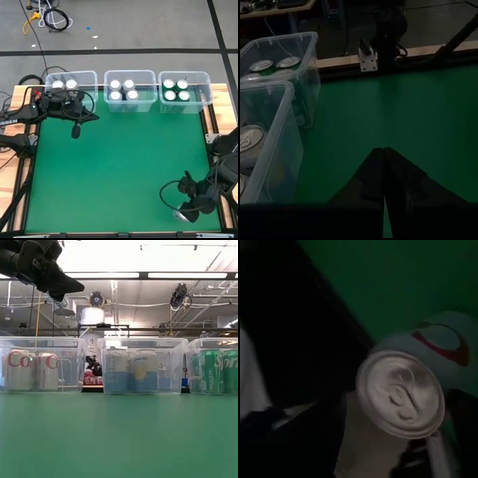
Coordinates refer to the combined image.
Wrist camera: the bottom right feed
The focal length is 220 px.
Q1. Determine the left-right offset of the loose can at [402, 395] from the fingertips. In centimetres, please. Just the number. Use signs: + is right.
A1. 0.5

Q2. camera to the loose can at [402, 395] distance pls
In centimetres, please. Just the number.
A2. 11.6

